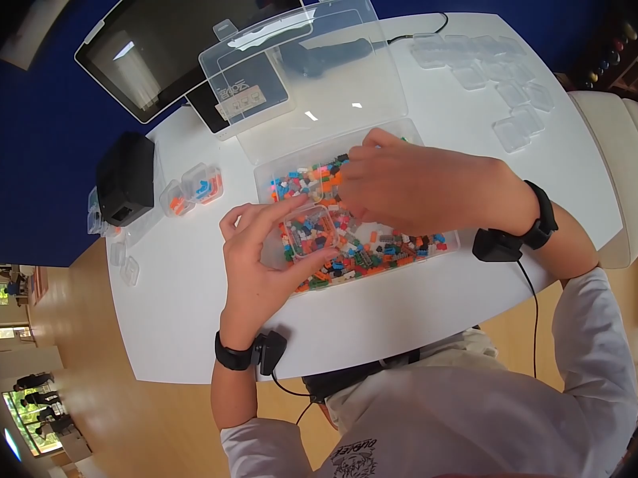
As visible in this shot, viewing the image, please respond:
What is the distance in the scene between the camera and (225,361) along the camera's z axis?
0.880 ft

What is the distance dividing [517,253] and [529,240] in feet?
0.149

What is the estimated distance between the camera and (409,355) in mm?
361

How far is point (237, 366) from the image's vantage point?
0.267 meters

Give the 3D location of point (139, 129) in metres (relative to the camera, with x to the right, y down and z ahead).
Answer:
(-0.450, -0.275, 0.440)

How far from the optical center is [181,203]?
366mm

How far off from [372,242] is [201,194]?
275mm

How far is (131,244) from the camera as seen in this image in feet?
1.449

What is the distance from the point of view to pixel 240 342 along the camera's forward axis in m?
0.265

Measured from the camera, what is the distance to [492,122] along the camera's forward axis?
284 millimetres

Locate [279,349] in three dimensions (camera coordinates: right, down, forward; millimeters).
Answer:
(-53, 145, 295)

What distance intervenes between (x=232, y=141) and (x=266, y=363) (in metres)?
0.366

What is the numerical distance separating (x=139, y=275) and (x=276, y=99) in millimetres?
461

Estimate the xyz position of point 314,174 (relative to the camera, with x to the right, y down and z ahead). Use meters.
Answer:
(-0.006, -0.092, 0.340)

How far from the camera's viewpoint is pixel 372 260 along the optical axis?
11.99 inches

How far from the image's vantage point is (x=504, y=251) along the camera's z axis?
20.2 centimetres

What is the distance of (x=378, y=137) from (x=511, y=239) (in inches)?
7.00
